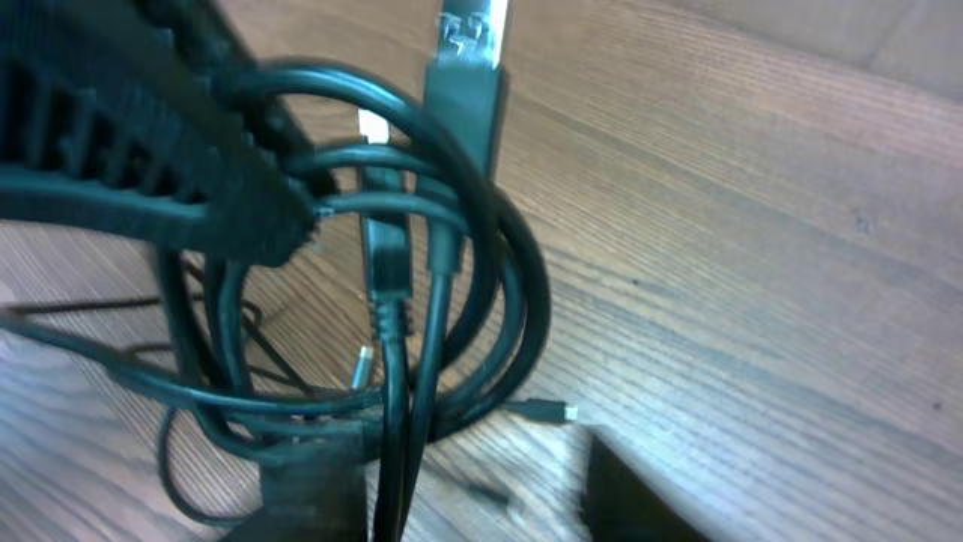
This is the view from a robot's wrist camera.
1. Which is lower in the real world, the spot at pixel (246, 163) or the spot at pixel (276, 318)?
the spot at pixel (276, 318)
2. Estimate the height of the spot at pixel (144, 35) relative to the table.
approx. 26.5 cm
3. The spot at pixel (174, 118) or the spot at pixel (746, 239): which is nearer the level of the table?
the spot at pixel (746, 239)
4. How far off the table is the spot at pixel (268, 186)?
approx. 24.5 cm
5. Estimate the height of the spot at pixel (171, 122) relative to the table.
approx. 25.8 cm
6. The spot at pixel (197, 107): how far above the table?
approx. 25.7 cm
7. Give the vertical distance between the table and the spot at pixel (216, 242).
approx. 23.8 cm
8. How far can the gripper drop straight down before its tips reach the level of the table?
approx. 20.1 cm
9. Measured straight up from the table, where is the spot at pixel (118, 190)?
approx. 24.8 cm
